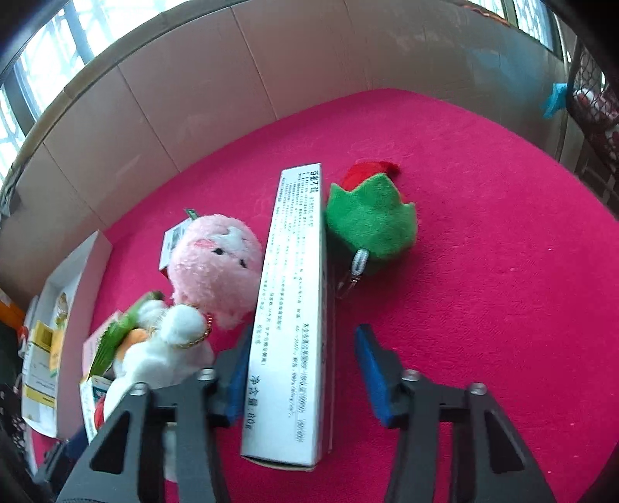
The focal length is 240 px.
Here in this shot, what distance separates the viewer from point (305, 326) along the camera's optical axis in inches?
3.44

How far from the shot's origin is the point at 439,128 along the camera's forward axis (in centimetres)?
22.4

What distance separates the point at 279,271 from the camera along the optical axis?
0.106 m

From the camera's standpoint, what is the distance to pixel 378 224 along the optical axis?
0.366 ft

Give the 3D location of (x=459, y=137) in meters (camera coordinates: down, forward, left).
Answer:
(-0.151, 0.205, -0.179)

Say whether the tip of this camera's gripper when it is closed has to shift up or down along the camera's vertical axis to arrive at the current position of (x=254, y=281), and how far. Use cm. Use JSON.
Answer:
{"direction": "up", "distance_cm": 2.9}

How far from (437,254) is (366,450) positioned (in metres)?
0.122

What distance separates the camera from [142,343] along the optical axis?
3.35 inches

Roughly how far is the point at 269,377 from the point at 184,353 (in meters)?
0.044

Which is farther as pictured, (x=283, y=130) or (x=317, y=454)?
(x=283, y=130)

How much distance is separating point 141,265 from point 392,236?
0.846 feet

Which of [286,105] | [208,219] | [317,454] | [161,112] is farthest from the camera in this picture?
[286,105]

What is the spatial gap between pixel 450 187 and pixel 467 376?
0.488 feet

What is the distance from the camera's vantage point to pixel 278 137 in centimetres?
30.6

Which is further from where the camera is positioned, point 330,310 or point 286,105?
point 286,105

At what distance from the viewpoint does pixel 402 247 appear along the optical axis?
11.8 cm

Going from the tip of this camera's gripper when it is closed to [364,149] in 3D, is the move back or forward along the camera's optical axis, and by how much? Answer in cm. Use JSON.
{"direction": "forward", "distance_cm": 9.8}

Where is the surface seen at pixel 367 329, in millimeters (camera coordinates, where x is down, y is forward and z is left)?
(28, 103, -28)

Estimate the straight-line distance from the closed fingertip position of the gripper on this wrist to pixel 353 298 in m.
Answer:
0.033

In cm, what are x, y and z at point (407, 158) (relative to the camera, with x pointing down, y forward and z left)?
(-10.6, 20.1, -10.0)

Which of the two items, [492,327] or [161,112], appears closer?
[492,327]

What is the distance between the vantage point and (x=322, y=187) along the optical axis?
0.141m

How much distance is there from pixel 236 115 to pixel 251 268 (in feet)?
1.073

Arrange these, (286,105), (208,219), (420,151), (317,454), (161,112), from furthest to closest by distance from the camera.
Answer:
(286,105), (161,112), (420,151), (208,219), (317,454)

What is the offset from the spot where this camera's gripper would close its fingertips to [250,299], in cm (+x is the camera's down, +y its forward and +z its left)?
(-1.9, -0.4, 3.1)

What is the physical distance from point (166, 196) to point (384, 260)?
0.336 metres

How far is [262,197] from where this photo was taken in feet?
0.730
